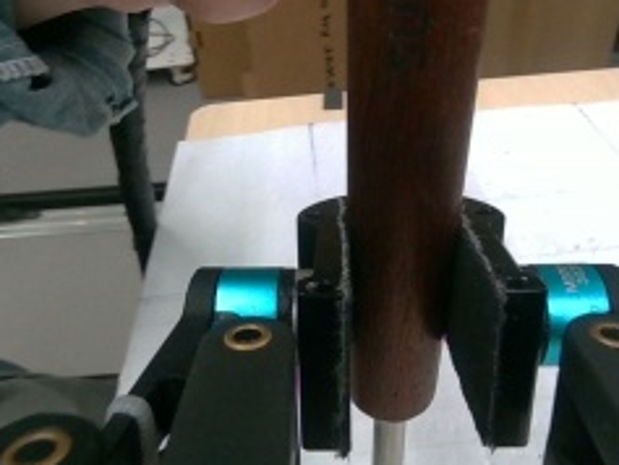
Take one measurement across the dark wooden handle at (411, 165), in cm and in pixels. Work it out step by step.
Real size ≈ 1.7 cm
Edges: (348, 165), (463, 165)
Size in the image = 463 - 348 = 115 px
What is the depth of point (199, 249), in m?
0.40
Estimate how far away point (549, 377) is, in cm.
30.4
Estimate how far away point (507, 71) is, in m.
1.90
